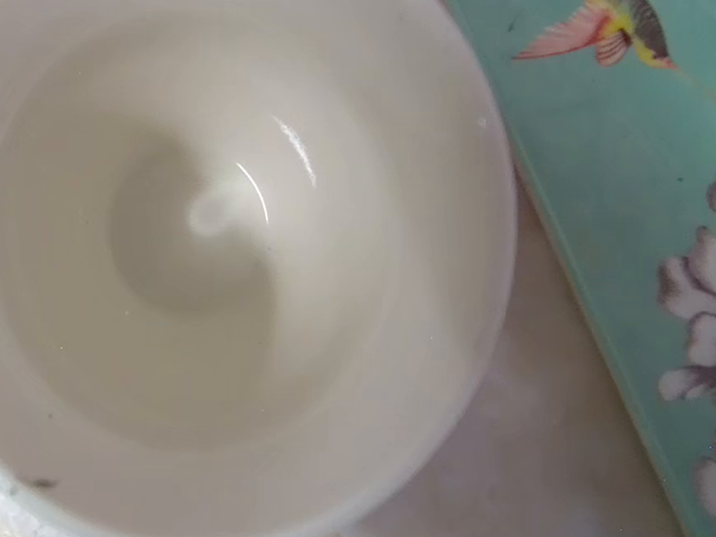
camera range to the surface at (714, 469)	0.211 m
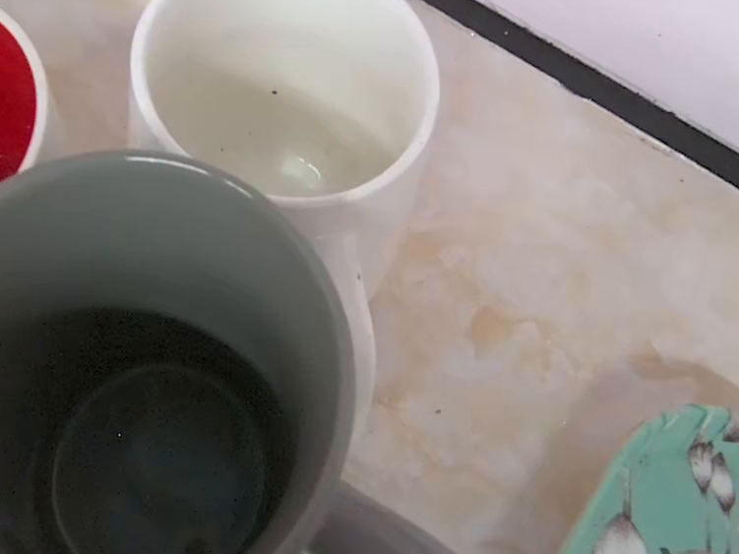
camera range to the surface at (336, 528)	0.114 m
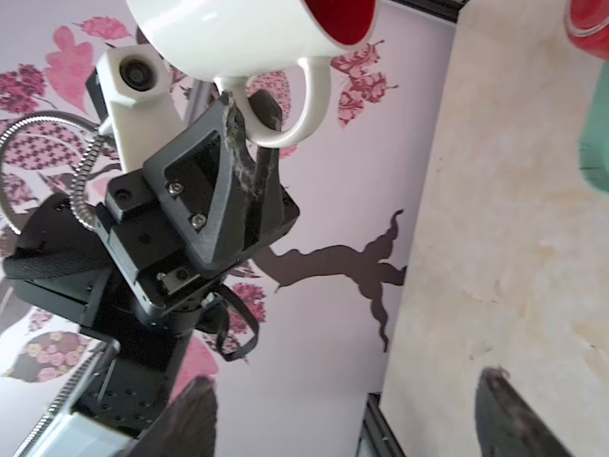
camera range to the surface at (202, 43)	0.163 m
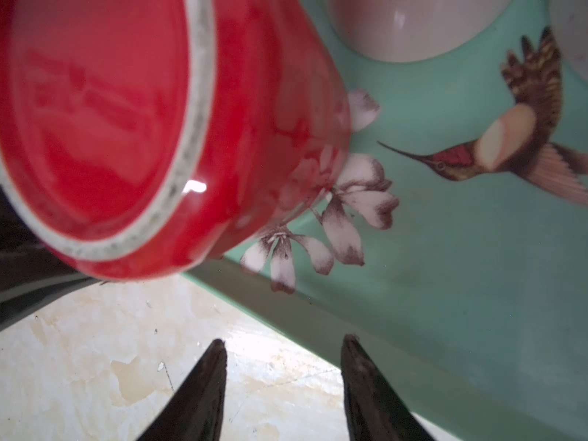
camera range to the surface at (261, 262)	0.136 m
